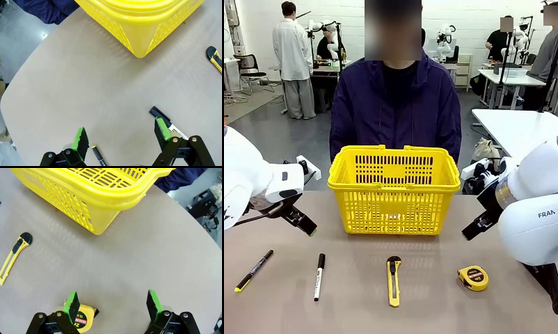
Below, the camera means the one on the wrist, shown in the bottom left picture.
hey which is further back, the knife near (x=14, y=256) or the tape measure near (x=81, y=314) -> The more distant is the knife.
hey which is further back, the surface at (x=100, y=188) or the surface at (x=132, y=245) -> The more distant is the surface at (x=132, y=245).
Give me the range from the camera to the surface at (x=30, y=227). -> It's roughly 27.4 cm from the lens.
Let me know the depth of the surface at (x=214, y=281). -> The camera is 23.6 cm from the surface at (x=214, y=281).
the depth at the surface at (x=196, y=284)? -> Somewhere near 23.9 cm.
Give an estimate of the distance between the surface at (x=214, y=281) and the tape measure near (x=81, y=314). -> About 32.3 cm apart.
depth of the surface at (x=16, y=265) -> The depth is 25.9 cm.
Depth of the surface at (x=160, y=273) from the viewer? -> Estimated at 24.7 cm.
